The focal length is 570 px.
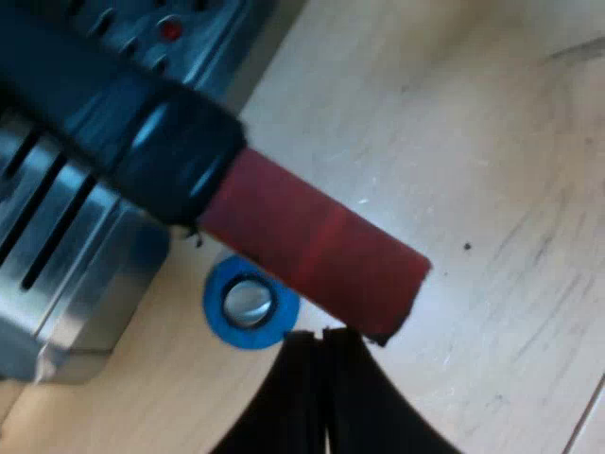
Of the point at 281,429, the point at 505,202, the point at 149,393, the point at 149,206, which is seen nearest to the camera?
the point at 281,429

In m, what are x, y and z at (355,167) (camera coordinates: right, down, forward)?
(0.025, -0.041, 0.316)

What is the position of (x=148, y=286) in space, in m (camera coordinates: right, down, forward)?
(-0.084, 0.023, 0.300)

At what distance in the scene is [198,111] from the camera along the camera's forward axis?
0.381 feet

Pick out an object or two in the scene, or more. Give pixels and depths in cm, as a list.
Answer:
- blue tamper [249, 303]: 29.7 cm

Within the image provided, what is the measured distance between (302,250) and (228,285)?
0.626ft

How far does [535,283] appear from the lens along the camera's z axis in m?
0.32

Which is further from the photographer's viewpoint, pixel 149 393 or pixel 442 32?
pixel 442 32

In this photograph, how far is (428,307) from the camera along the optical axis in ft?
1.02

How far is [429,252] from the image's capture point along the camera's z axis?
0.32m

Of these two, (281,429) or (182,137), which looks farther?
(182,137)

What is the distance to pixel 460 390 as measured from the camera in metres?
0.31

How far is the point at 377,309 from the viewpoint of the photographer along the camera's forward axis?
114 millimetres

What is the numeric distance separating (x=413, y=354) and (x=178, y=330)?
0.12 meters

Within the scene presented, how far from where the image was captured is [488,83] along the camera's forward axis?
1.077 feet

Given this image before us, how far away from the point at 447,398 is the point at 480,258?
78 mm

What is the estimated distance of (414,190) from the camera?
318mm

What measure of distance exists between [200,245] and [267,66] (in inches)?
4.14
